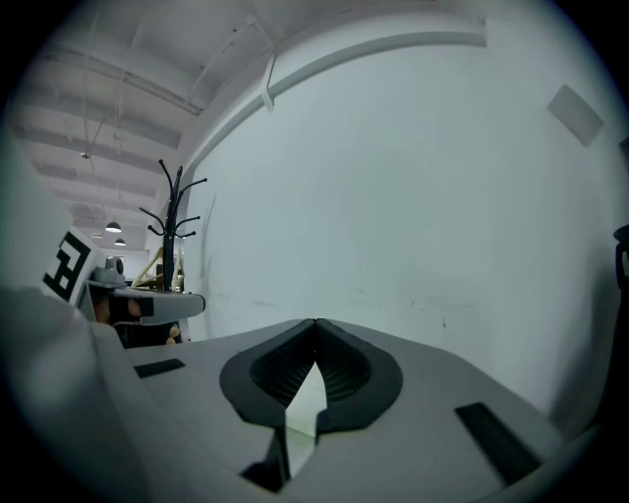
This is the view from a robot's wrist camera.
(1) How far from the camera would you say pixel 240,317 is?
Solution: 22.8 inches
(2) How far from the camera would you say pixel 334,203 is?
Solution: 16.1 inches
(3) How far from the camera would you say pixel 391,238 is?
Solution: 13.1 inches
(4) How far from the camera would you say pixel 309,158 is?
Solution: 18.4 inches
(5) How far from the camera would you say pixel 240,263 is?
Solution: 23.5 inches
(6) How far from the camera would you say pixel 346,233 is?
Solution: 15.2 inches
